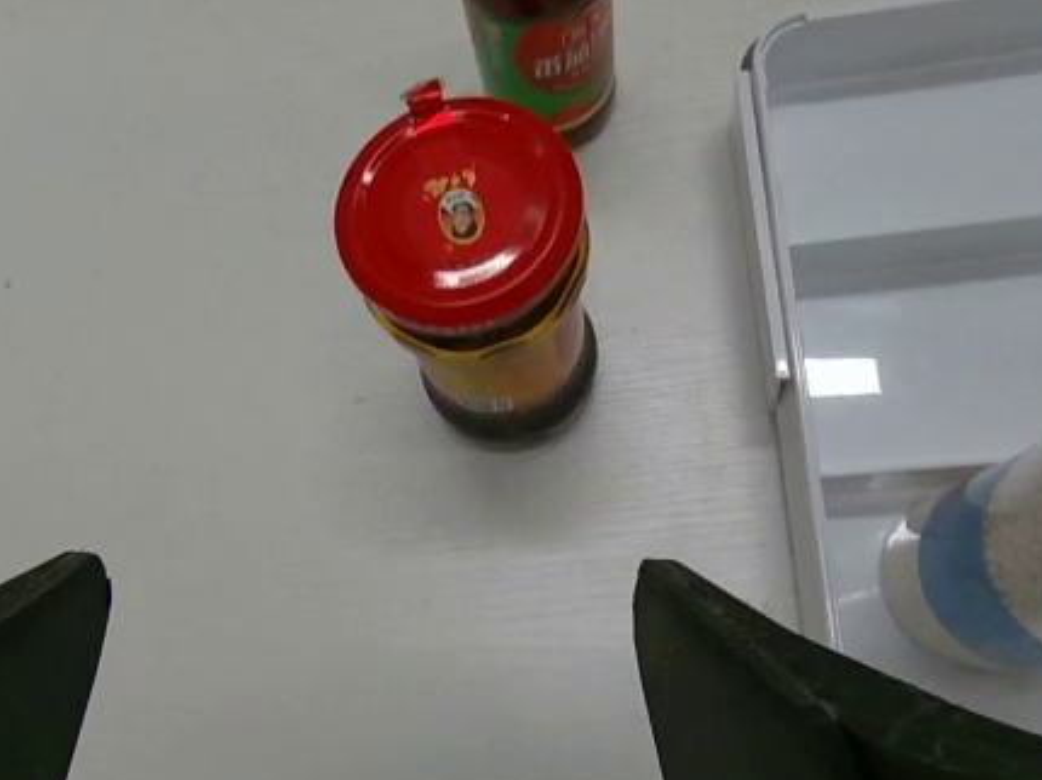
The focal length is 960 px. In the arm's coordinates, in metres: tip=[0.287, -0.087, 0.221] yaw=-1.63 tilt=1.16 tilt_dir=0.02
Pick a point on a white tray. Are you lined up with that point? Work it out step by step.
White tray: at (968, 165)
Spot straight below the gripper: (492, 666)
Error right in the image ≈ 0.182 m
Error up in the image ≈ 0.176 m
Image right, in the arm's axes = (cos(yaw), sin(yaw)) = (cos(-1.63), sin(-1.63)) = (-0.059, -0.998)
Image up, in the arm's axes = (-sin(yaw), cos(yaw)) = (0.998, -0.059)
Move = error right × image right + error up × image up = 0.182 × (-0.059, -0.998) + 0.176 × (0.998, -0.059) = (0.165, -0.192) m
New position = tip + move = (0.287, -0.087) + (0.165, -0.192) = (0.452, -0.279) m
Distance to move = √(0.165² + (-0.192)²) = 0.253 m
Lined up (within 0.02 m)? 0.253 ≥ 0.02, so no
